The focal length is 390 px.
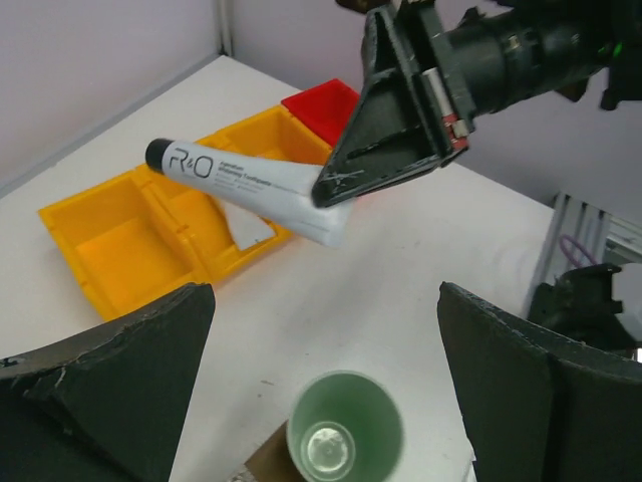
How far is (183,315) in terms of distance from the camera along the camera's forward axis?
0.123m

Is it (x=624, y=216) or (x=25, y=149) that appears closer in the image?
(x=25, y=149)

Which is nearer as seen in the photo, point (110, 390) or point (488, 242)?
point (110, 390)

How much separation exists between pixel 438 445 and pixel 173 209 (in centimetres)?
40.9

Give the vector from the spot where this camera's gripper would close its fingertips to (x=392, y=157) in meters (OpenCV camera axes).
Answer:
(0.044, -0.072, 0.094)

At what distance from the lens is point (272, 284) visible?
1.704 ft

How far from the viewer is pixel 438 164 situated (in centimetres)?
24.5

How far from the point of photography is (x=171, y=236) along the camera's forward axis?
48.3 centimetres

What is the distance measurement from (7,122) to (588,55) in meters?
0.677

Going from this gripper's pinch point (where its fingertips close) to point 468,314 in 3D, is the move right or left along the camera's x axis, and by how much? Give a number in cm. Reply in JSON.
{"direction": "right", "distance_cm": 4.4}

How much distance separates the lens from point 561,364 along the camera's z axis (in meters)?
0.074

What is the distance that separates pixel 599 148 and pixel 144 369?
717 millimetres

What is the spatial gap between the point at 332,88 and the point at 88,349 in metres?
0.634

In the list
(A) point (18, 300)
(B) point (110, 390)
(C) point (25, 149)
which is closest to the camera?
(B) point (110, 390)

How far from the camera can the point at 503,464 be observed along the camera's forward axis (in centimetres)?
9.4

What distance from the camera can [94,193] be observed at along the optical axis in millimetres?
480

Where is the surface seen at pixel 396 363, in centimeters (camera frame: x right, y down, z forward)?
(9.1, 14.3, 47.7)

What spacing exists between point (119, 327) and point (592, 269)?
46.8cm

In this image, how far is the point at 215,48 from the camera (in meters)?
0.827

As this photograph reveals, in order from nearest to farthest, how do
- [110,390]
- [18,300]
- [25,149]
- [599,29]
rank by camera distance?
[110,390] < [599,29] < [18,300] < [25,149]

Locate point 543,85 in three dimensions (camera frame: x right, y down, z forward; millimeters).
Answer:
(139, -99, 243)

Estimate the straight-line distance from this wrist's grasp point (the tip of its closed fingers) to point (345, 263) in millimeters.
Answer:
402

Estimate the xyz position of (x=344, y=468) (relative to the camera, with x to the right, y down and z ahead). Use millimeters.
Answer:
(23, 221, 387)

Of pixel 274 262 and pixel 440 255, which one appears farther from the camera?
pixel 440 255

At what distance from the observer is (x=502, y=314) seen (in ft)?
0.352

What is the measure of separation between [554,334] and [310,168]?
18.9cm

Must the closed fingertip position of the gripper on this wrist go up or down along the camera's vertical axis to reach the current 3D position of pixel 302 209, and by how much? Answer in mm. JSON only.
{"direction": "up", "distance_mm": 41}
